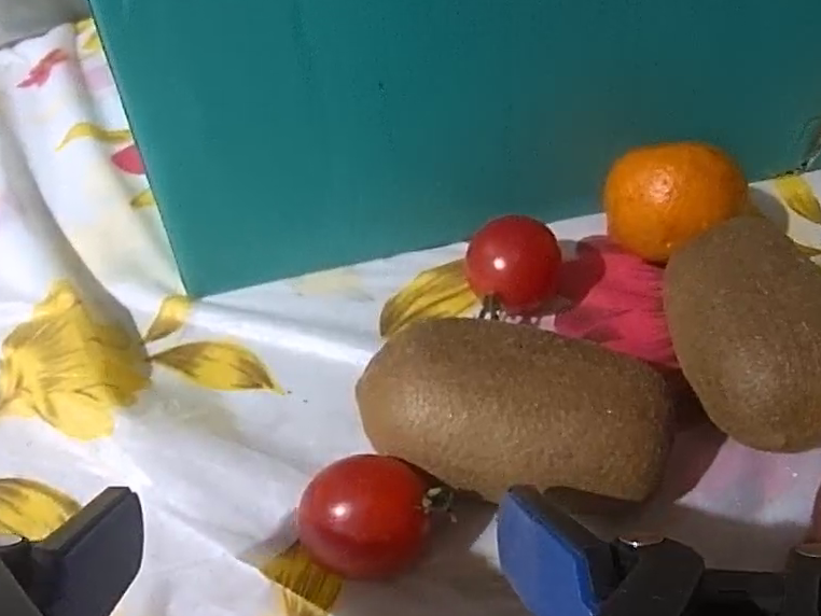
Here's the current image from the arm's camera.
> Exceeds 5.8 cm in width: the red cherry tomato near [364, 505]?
No
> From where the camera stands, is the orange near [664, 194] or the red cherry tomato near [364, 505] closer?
The red cherry tomato
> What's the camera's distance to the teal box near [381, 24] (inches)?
Approx. 7.7 in
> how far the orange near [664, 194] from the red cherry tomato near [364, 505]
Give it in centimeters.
Approx. 12.1 cm
